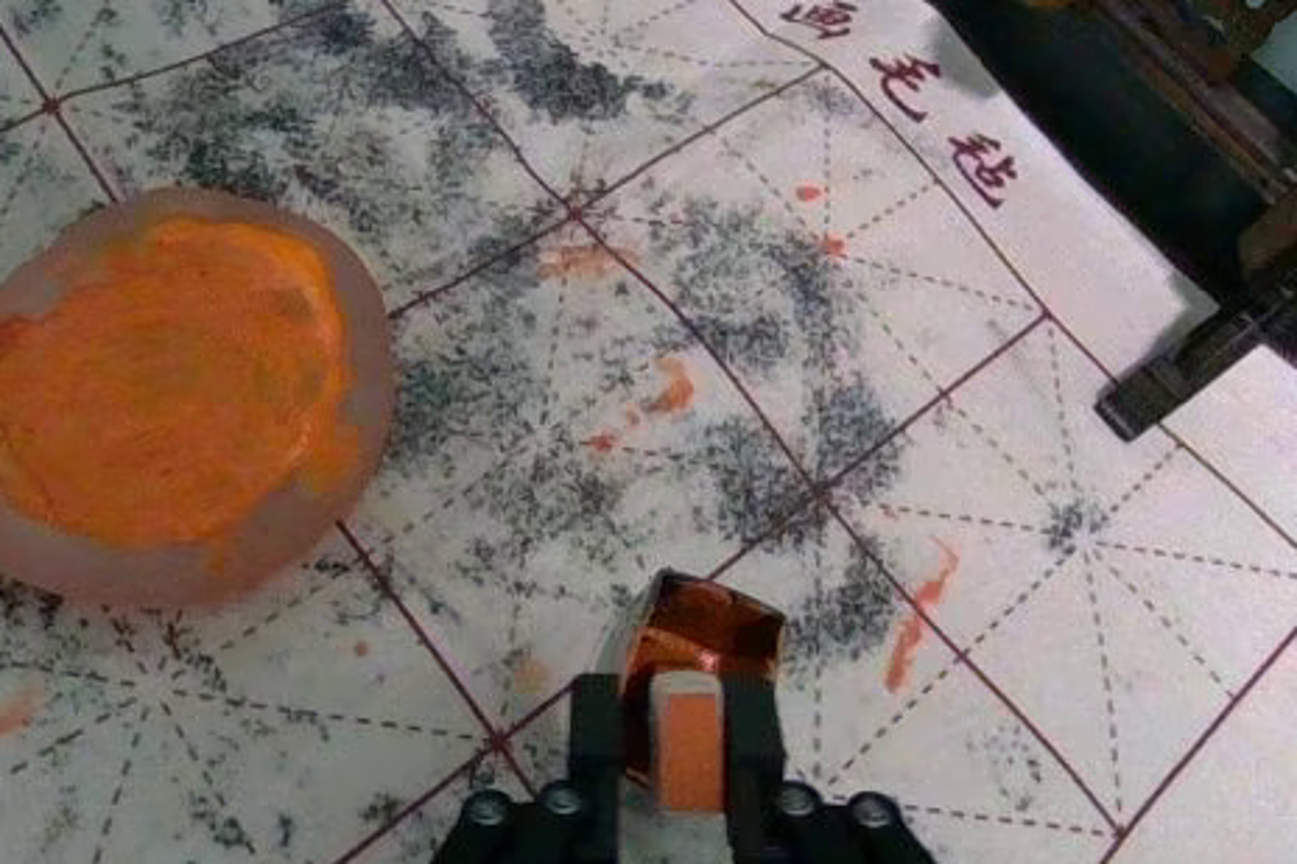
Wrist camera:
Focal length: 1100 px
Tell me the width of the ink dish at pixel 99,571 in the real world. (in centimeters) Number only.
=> 10.2
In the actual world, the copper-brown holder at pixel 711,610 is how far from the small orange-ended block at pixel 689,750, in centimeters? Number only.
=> 5.9
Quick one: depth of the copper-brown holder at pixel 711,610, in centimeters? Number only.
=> 20.6
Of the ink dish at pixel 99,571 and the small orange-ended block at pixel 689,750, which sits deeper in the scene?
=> ink dish
